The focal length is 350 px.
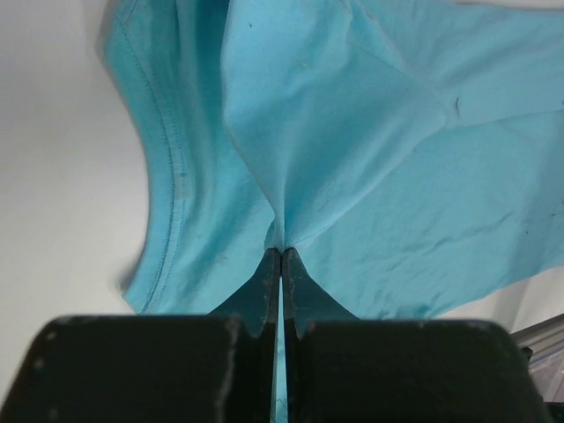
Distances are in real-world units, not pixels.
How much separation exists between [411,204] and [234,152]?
0.186 m

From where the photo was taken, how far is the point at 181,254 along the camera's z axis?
0.790 ft

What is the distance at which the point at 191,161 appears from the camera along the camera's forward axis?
22.2 centimetres

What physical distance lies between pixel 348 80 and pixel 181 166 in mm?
128

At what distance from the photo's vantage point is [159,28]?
18.9 cm

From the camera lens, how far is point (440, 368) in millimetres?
31

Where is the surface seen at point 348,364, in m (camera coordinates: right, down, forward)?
(0.006, 0.014, 0.031)

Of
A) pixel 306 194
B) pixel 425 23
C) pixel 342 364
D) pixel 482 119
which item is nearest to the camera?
pixel 342 364

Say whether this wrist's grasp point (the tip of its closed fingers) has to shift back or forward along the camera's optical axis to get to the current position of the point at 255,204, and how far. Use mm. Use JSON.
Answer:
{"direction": "forward", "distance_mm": 106}

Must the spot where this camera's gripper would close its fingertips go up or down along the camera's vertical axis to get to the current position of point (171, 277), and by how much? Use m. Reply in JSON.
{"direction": "down", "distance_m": 0.030}

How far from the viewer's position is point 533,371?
2.064ft

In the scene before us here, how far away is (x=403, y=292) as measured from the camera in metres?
0.373

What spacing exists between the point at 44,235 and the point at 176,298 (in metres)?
0.093

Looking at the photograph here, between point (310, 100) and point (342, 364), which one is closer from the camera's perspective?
point (342, 364)

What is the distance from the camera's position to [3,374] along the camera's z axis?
216mm

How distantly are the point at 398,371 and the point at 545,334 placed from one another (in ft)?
2.463

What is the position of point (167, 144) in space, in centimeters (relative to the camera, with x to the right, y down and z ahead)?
(-7.3, -4.0, 21.3)

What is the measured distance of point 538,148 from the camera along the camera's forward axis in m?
0.391

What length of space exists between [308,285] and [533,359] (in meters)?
0.705

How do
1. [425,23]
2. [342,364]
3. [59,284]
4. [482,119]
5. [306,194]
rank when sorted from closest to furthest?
1. [342,364]
2. [306,194]
3. [59,284]
4. [425,23]
5. [482,119]

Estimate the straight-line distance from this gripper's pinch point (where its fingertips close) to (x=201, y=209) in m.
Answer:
0.105

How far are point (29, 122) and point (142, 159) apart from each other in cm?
5.8

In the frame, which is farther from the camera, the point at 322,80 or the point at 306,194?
the point at 322,80

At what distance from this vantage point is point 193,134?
21.7 cm

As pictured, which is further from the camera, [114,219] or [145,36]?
[114,219]

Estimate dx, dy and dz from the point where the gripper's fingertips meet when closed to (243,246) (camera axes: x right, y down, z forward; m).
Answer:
(-0.030, 0.010, 0.112)

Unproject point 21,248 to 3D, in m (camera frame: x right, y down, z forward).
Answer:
(-0.155, 0.023, 0.199)
